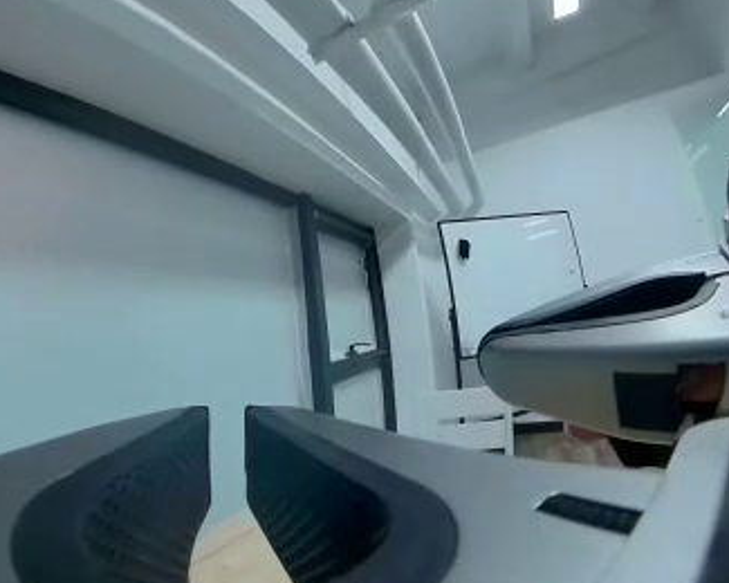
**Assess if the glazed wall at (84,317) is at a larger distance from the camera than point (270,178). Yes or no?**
No

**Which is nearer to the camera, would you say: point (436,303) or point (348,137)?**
Point (348,137)

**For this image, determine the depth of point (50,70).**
450 mm

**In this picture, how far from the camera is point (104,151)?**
712 mm

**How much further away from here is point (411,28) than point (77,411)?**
319 mm

